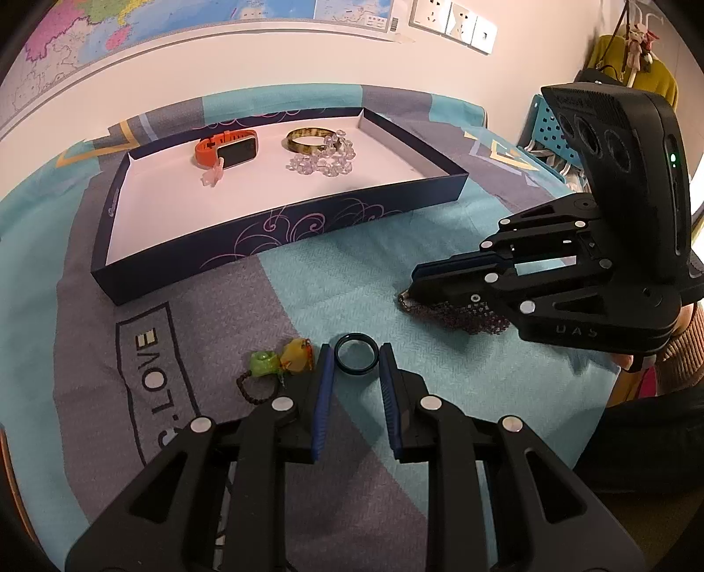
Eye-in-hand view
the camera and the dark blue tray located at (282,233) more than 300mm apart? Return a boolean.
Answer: False
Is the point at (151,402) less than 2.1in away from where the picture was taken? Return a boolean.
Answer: False
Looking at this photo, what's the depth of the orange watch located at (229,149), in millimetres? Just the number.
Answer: 205
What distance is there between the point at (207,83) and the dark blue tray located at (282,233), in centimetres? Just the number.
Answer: 30.4
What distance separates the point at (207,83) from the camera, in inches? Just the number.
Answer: 10.0
